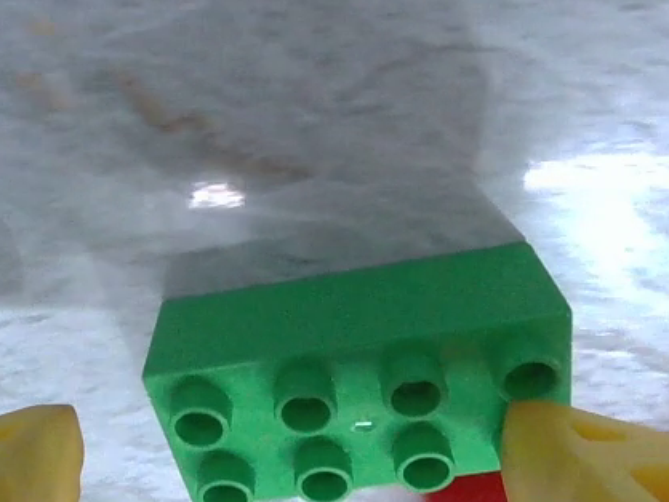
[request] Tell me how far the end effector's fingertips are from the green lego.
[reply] 0.9 centimeters
